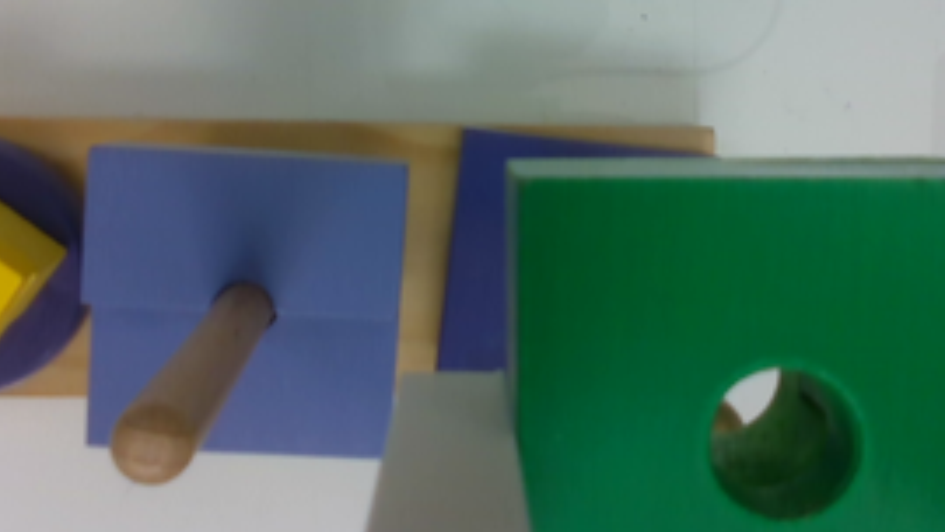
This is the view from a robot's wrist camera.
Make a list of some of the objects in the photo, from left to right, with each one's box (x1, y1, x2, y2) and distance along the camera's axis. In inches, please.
blue block: [84, 147, 406, 458], 10.3 in
purple block: [84, 147, 406, 318], 10.3 in
purple block: [88, 308, 399, 458], 10.6 in
purple block: [438, 130, 682, 371], 12.8 in

